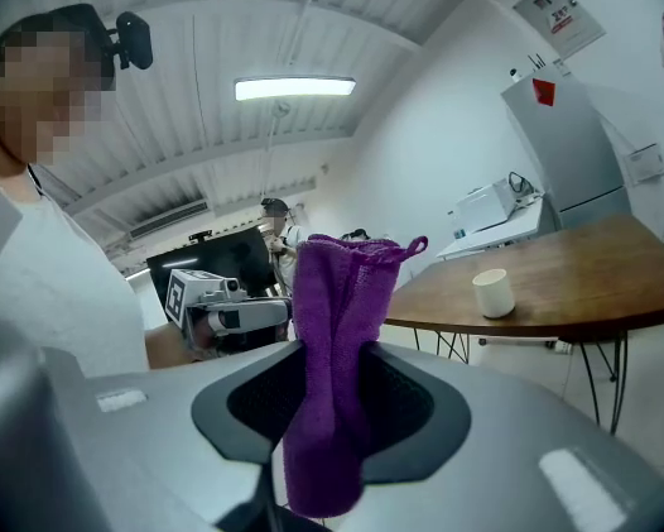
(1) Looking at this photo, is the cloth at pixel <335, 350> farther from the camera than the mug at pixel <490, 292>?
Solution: No.
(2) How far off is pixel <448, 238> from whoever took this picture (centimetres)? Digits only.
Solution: 224.5
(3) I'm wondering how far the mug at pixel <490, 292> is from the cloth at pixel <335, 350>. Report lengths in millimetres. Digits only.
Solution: 467
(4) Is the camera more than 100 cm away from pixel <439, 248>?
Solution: Yes.
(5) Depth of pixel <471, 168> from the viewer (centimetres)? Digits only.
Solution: 162.7
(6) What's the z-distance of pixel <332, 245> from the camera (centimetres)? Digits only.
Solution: 9.9
